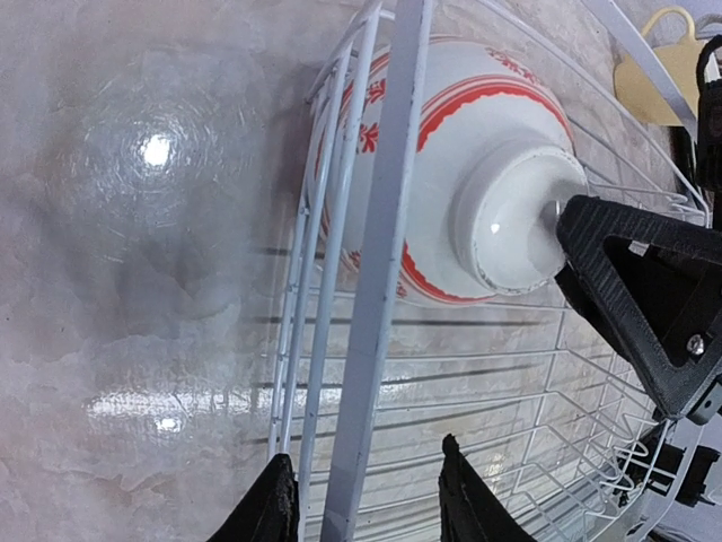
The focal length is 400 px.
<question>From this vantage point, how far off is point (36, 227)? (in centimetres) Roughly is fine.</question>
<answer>12 centimetres.</answer>
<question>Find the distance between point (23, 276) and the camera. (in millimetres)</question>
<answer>120 millimetres.</answer>
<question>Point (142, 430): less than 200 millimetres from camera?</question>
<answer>Yes.</answer>
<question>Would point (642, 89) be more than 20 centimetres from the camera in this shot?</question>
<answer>Yes.</answer>
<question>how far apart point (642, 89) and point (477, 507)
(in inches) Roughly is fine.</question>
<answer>15 inches.</answer>
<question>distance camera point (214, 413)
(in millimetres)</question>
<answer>167 millimetres.</answer>
